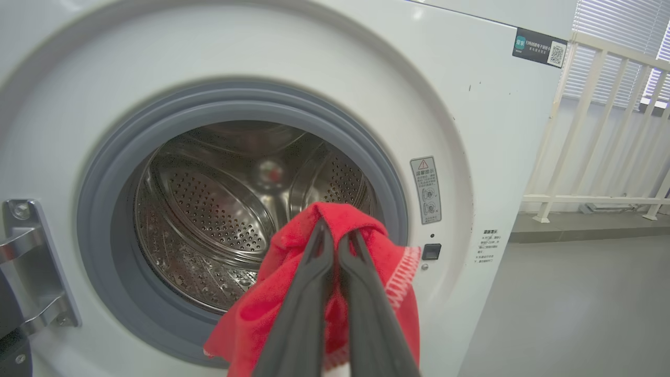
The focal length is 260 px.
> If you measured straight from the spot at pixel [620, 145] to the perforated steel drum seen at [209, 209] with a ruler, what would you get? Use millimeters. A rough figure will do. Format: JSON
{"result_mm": 1904}
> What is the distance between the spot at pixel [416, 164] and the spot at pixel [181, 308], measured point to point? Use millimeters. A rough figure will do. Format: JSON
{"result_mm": 339}
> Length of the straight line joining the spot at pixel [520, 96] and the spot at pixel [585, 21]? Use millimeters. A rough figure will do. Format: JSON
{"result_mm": 1316}
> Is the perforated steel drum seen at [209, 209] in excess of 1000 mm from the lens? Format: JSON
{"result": false}
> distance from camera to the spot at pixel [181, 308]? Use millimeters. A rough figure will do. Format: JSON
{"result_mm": 321}
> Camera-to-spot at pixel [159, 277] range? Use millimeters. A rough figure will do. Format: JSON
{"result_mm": 312}
